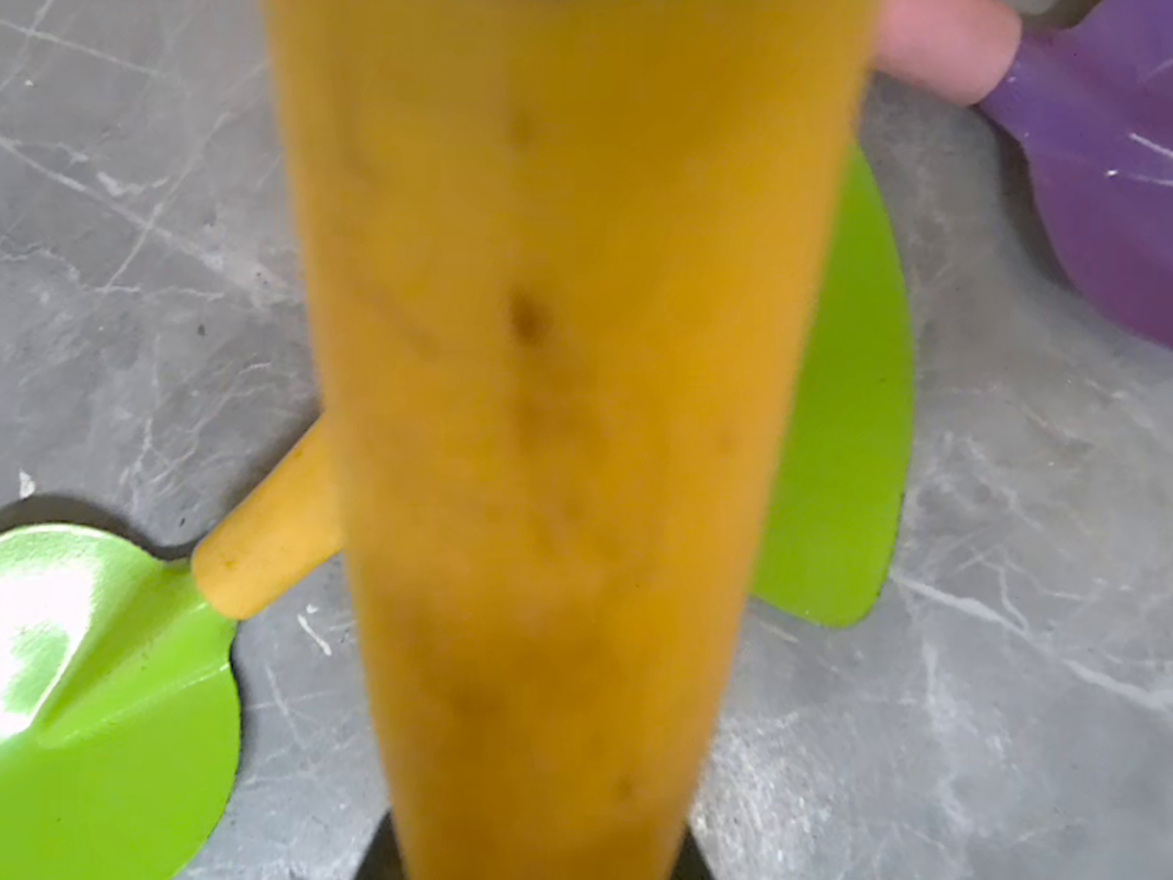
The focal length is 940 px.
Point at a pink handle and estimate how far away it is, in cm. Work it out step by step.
Position in the image: (946, 31)
Endpoints: (881, 5), (1011, 63)
Apparent size = √((1011 − 881)² + (63 − 5)²) = 142 px
Physical size ≈ 2.4 cm
Distance = focal length × physical size ÷ apparent size = 940 × 2.4 ÷ 142 = 15.9 cm
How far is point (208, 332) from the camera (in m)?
0.189
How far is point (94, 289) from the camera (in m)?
0.191
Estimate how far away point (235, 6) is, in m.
0.187
